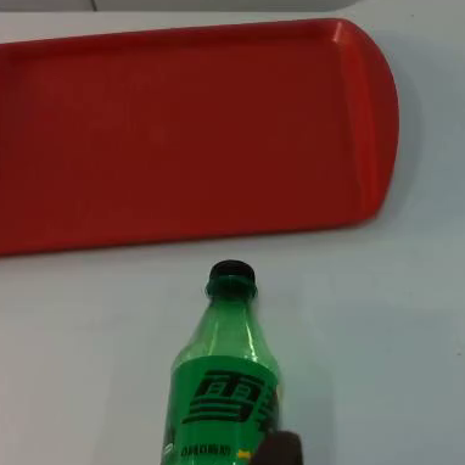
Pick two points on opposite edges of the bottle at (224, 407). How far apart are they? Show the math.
Actual span ≈ 5.6 cm
Endpoints: (169, 401), (276, 414)
Span in the image = sqrt((276 - 169)^2 + (414 - 401)^2) = 108 px
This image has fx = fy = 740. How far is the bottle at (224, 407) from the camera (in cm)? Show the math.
Distance = focal length * actual span / span in the image = 740 * 5.6 / 108 = 38.4 cm
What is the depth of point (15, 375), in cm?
46.3
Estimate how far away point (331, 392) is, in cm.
44.5
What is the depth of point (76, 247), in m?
0.524
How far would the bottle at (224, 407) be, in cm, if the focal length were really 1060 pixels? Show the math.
Distance = focal length * actual span / span in the image = 1060 * 5.6 / 108 = 55.0 cm
